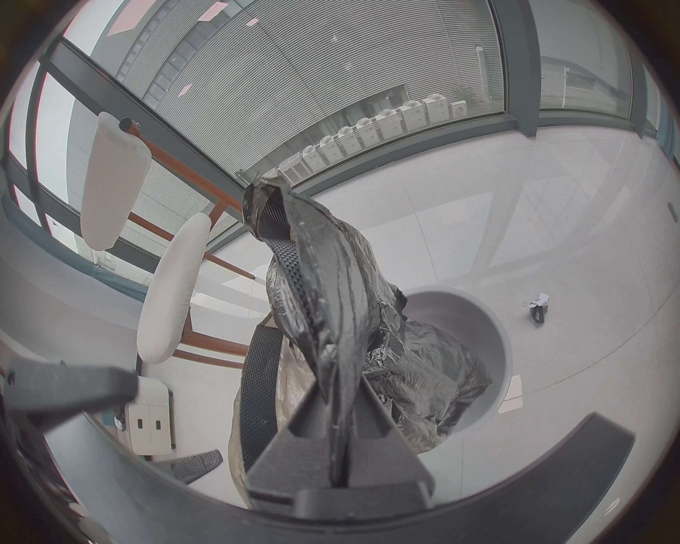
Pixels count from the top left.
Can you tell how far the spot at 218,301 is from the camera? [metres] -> 0.939 metres
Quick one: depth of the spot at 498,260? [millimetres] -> 393 millimetres
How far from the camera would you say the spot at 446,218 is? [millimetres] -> 509 millimetres
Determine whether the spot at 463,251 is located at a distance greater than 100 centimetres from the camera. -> no
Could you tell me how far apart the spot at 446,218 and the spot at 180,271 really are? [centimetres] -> 68.4 centimetres
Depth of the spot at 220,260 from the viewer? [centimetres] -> 67.8 centimetres
